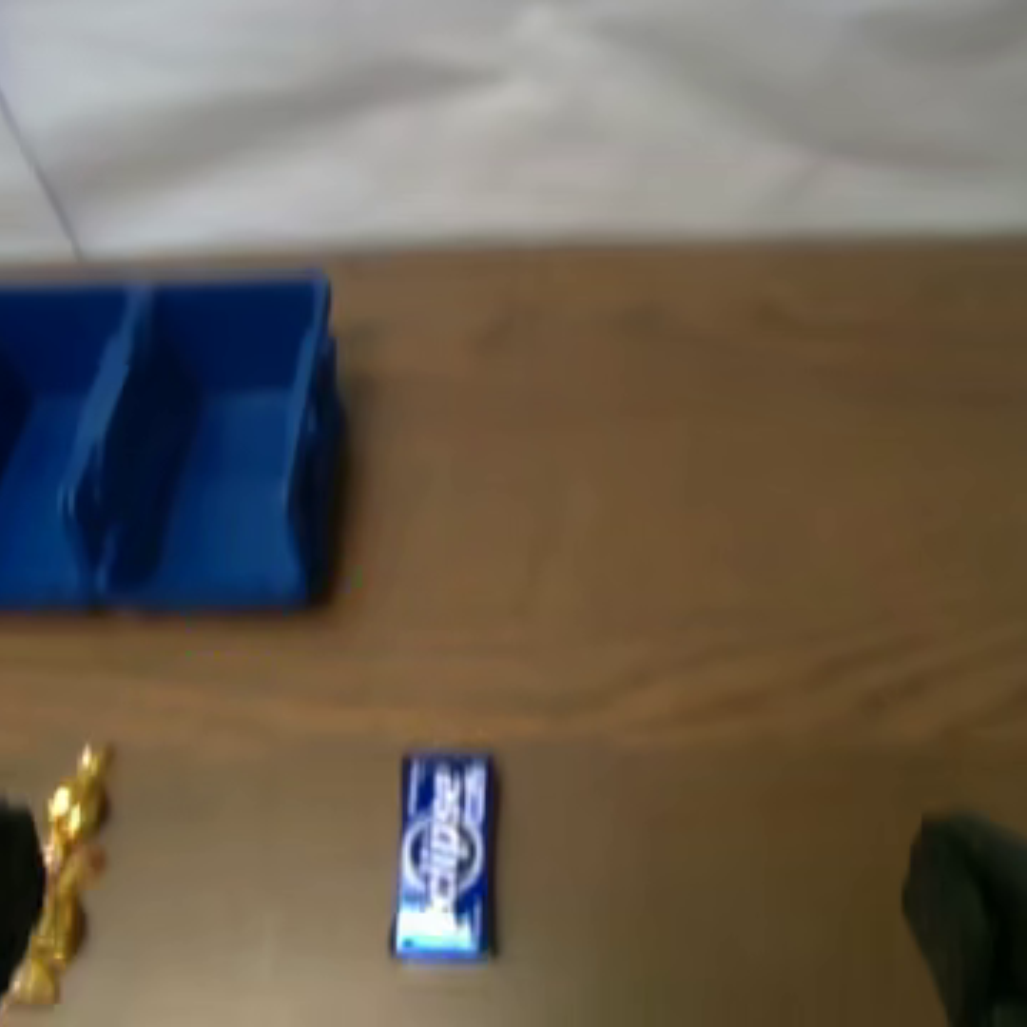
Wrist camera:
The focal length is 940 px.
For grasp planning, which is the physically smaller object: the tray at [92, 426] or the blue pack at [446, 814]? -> The blue pack.
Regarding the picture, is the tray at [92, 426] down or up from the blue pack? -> Up.
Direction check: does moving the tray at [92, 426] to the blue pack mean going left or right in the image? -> Right.
